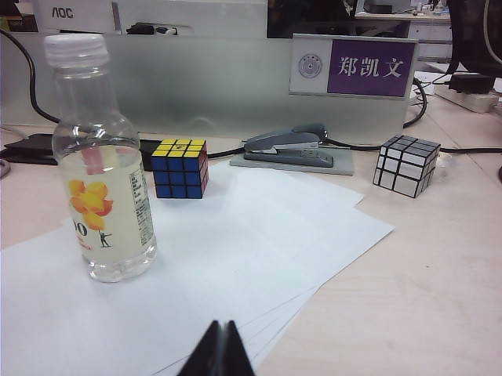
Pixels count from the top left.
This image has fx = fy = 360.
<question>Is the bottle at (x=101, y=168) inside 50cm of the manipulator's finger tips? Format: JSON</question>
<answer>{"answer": true}</answer>
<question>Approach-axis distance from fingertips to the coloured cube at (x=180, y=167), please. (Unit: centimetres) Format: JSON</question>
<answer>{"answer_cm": 31}</answer>
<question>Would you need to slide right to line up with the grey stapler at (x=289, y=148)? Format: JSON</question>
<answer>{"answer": true}</answer>
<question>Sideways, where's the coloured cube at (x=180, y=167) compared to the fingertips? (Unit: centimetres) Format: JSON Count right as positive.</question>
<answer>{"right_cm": -9}</answer>
